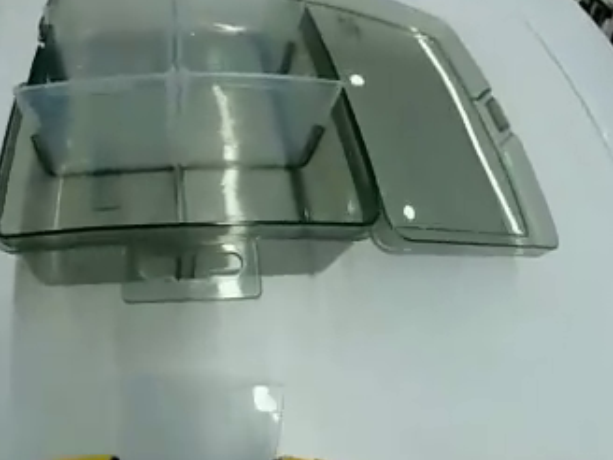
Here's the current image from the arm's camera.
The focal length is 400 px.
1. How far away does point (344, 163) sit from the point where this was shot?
Maybe 14.1cm.
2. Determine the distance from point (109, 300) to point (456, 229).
The distance is about 14.0cm.
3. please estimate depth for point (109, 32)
The depth is 18.7cm.
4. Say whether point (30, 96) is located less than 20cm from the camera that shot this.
yes
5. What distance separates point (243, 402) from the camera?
Depth: 12.8cm.
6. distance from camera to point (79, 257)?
The camera is 10.2cm from point (79, 257).
